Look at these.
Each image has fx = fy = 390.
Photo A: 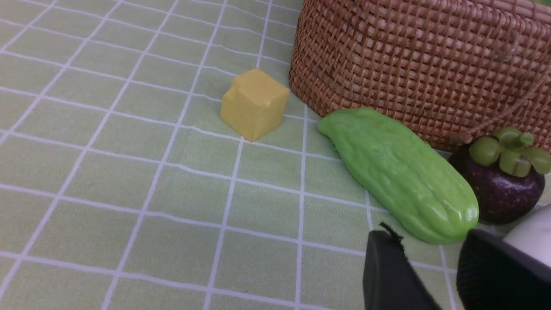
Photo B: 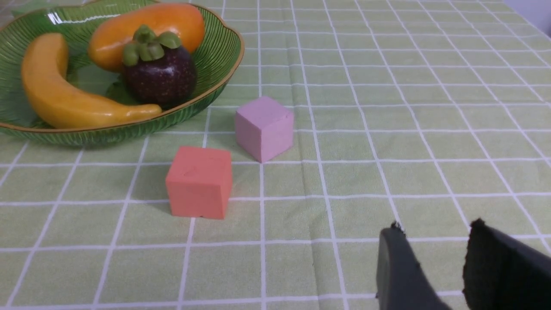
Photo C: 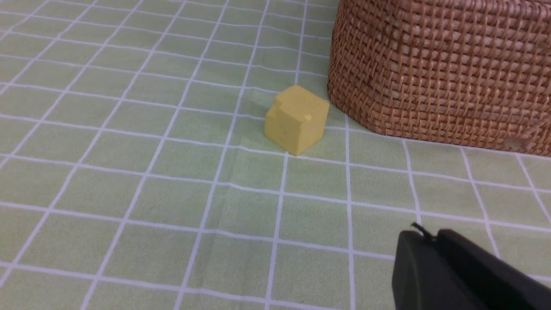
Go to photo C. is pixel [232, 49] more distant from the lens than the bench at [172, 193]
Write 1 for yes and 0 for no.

1

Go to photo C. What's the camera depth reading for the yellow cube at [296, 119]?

0.285 m

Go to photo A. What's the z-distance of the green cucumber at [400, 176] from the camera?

0.257 m

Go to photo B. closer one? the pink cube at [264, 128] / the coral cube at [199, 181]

the coral cube

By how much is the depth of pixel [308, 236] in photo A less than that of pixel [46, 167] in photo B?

0.064 m

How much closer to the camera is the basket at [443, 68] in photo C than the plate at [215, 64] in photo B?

0.139 m

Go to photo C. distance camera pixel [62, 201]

0.255 m

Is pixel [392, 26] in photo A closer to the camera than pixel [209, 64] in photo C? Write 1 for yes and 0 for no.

1

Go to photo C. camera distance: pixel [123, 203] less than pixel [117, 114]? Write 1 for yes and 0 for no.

1

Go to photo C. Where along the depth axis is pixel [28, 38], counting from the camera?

0.386 m

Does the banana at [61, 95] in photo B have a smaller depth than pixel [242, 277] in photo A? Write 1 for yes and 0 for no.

0

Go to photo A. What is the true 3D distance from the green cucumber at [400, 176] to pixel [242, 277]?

0.121 m

